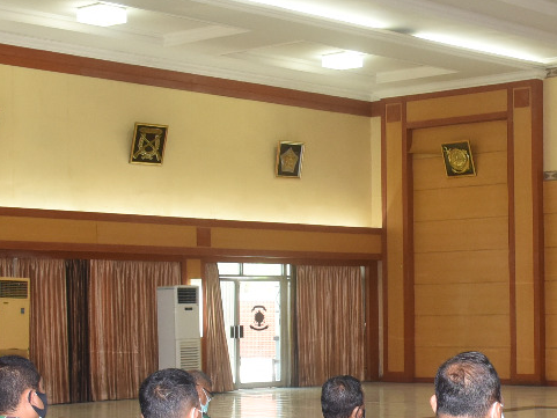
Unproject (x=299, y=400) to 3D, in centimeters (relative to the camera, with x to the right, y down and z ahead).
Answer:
(27, 253, 1616)

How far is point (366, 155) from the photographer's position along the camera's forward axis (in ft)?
63.5

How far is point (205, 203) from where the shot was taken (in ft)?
56.4

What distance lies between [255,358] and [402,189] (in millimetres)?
3473

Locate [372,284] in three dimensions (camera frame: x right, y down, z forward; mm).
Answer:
(1469, 1177, 19126)

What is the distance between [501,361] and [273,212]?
3.98m

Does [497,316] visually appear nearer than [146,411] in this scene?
No

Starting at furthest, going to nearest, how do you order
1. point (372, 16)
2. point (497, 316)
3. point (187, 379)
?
point (497, 316) > point (372, 16) > point (187, 379)

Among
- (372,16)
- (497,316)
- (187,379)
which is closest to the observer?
(187,379)

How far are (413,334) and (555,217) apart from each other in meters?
2.94

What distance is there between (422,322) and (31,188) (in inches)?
250

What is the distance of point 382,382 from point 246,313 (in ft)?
8.38

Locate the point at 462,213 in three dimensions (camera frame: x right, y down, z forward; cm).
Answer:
(275, 6, 1821)

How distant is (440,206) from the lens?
1846 cm

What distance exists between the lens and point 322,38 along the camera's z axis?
15431 mm

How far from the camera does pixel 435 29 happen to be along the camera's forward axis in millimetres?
15262

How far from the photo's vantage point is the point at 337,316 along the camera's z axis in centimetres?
1871

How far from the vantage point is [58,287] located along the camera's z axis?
15679 mm

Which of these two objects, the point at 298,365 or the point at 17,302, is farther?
the point at 298,365

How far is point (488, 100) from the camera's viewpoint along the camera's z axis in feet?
58.7

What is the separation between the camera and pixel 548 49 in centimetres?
1626

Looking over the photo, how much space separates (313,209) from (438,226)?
6.27 feet
